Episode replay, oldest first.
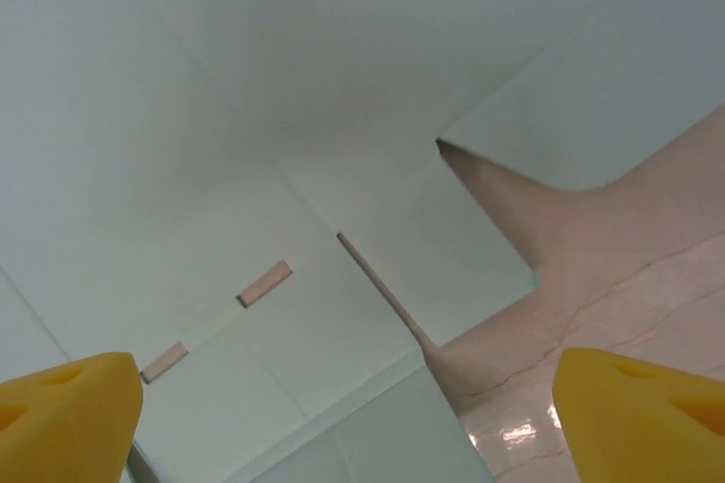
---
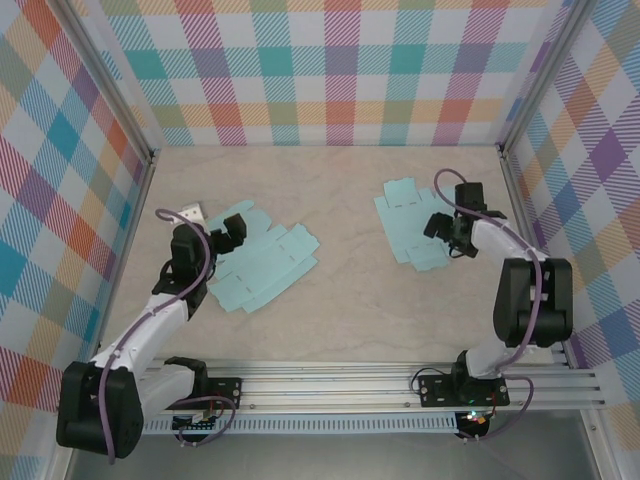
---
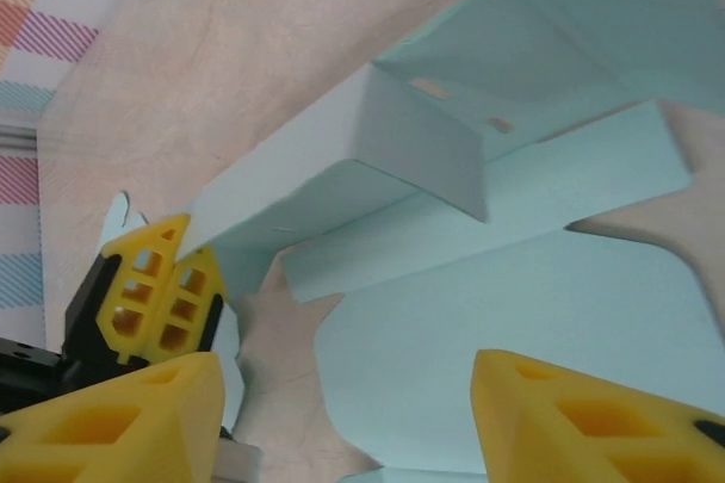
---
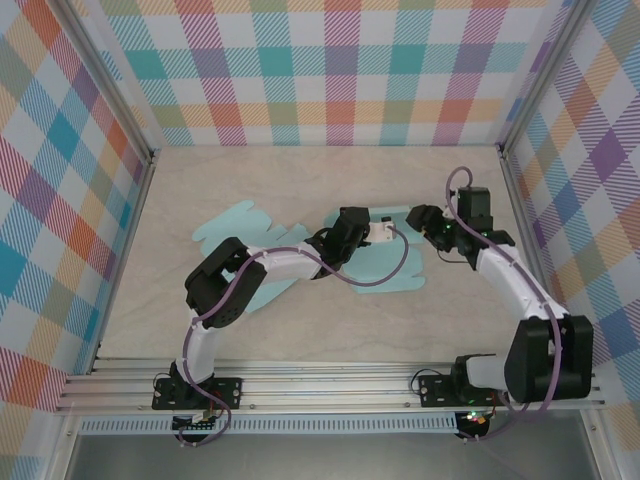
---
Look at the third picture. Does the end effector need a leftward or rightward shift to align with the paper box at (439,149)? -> right
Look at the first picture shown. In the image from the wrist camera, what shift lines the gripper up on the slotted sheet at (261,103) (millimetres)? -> left 25, then up 36
